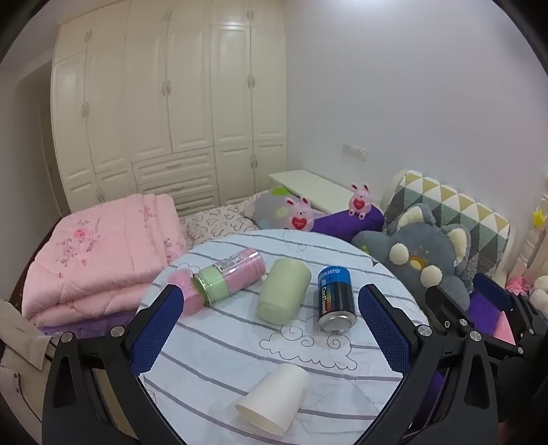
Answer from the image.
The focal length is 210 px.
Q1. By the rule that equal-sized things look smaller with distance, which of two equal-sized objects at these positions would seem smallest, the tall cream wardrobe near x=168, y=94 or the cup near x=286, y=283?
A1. the tall cream wardrobe

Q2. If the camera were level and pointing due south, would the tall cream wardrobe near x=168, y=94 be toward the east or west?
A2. east

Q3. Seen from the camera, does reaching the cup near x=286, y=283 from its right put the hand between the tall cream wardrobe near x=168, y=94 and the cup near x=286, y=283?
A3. no

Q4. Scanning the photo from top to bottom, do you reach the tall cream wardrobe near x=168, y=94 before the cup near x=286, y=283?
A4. yes

